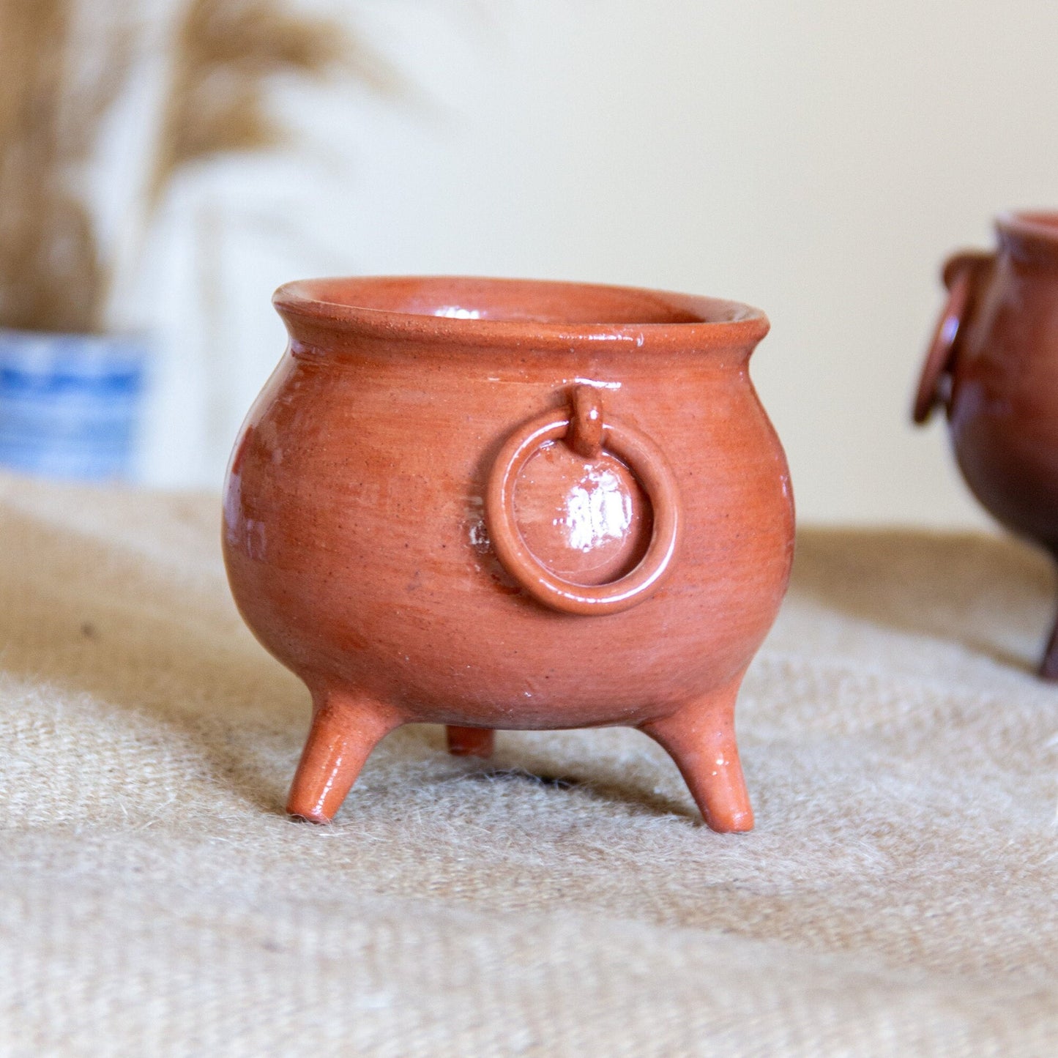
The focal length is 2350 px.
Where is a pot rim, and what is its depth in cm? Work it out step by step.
Position in the image: (513, 330)
Edge pixels: (272, 301), (767, 326)
Apparent span = sqrt((767 - 272)^2 + (326 - 301)^2) = 496 px
Physical span ≈ 9.3 cm
Depth = focal length * physical span / apparent span = 2350 * 9.3 / 496 = 44.1 cm
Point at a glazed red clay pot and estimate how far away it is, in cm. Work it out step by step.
Position in the image: (511, 520)
Edge pixels: (228, 482), (791, 558)
Apparent span = sqrt((791 - 228)^2 + (558 - 482)^2) = 568 px
Physical span ≈ 10.4 cm
Depth = focal length * physical span / apparent span = 2350 * 10.4 / 568 = 43.0 cm
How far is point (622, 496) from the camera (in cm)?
42.5
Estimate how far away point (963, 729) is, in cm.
56.1
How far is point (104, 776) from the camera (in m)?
0.47
